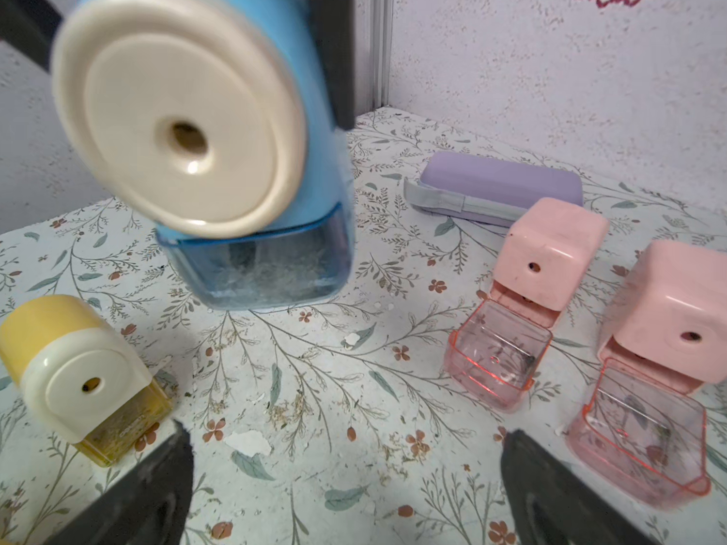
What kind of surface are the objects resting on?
The objects are resting on a white surface with a printed pattern of leaves and small flowers.
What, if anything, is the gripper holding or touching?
A blue and cream pencil sharpener
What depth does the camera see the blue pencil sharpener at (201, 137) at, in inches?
2.8
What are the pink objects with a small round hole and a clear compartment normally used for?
They are normally used for sharpening pencils.
